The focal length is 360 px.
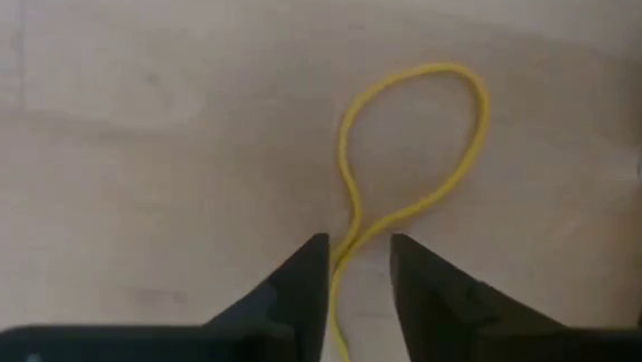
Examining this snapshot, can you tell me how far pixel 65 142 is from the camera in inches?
3.94

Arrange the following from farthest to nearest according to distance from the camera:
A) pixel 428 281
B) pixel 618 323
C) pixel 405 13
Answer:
pixel 618 323, pixel 405 13, pixel 428 281

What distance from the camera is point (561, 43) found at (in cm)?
10.2

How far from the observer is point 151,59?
0.096 m

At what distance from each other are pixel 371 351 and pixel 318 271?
0.207 ft

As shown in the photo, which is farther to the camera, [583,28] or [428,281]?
[583,28]

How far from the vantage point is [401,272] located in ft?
0.314

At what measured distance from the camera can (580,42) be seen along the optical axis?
102 millimetres

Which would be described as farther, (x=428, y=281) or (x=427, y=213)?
(x=427, y=213)

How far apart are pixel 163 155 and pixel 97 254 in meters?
0.037

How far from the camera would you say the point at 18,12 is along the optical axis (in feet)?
0.303

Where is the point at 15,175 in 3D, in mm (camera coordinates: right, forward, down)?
(-85, 101, -2)

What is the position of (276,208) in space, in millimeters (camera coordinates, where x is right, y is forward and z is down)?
(-13, 108, 8)

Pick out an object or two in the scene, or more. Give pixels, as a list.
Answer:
- thin yellow rubber band (421, 142)

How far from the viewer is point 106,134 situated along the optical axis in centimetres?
10.0

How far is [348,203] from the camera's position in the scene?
0.358 feet

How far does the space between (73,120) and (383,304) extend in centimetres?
10.6
